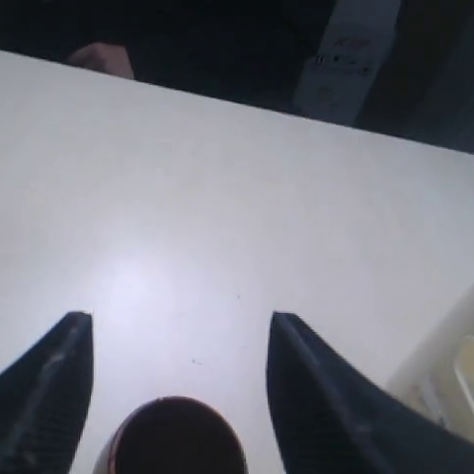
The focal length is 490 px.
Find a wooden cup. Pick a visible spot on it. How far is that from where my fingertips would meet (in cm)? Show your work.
Where the fingertips would meet: at (183, 345), depth ≈ 12.0 cm
Wooden cup: at (177, 440), depth ≈ 26.9 cm
Forward = object depth - fingertip depth = 26.9 - 12.0 = 14.9 cm
Right of the fingertips ≈ -0.4 cm
Down from the fingertips ≈ 9.2 cm
Total distance = √(forward² + right² + down²) = √(14.9² + (-0.4)² + 9.2²) = 17.5 cm
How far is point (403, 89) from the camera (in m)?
1.553
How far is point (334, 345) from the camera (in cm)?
39.4
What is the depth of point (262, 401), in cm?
34.3
